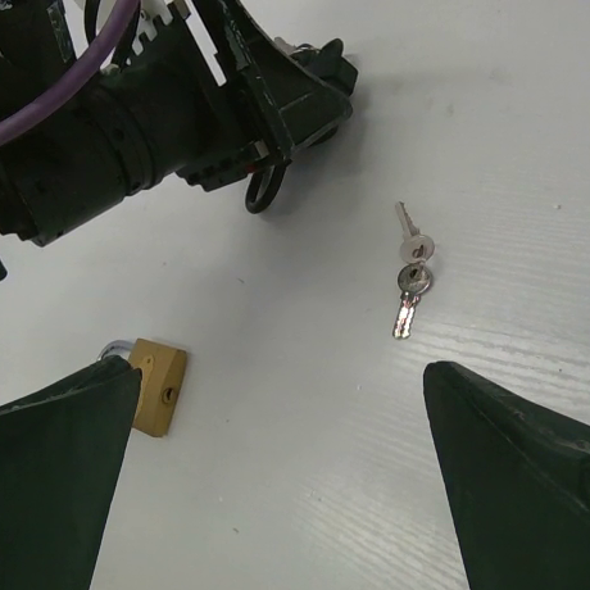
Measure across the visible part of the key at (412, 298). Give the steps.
Physical size ≈ 4.2 cm
Edges: (409, 335), (416, 263)
Apparent size = sqrt((416 - 409)^2 + (335 - 263)^2) = 72 px
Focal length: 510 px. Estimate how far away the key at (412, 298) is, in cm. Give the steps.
Depth = focal length * physical size / apparent size = 510 * 4.2 / 72 = 29.8 cm
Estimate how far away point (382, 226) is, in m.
0.316
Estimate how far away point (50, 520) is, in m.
0.095
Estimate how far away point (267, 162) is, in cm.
28.1
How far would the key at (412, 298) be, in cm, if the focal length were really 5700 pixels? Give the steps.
Depth = focal length * physical size / apparent size = 5700 * 4.2 / 72 = 332.5 cm
